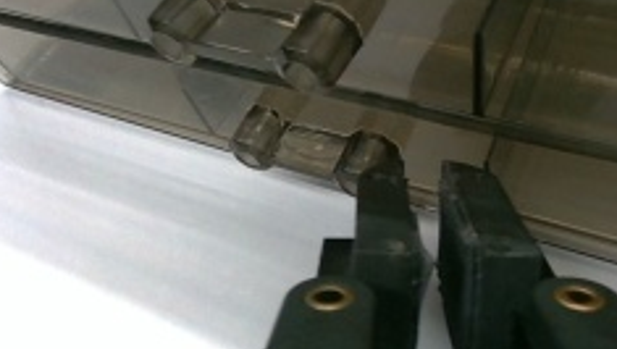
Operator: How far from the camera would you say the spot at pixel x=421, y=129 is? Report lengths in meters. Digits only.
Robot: 0.099
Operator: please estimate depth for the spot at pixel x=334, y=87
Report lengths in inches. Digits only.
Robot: 4.0
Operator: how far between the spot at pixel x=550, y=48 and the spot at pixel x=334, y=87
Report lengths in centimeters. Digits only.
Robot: 4.0
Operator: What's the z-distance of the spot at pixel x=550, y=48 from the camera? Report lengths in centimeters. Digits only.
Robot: 7.3
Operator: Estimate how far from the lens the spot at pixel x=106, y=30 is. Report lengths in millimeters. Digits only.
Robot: 126
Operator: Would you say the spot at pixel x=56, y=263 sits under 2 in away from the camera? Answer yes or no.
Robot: no
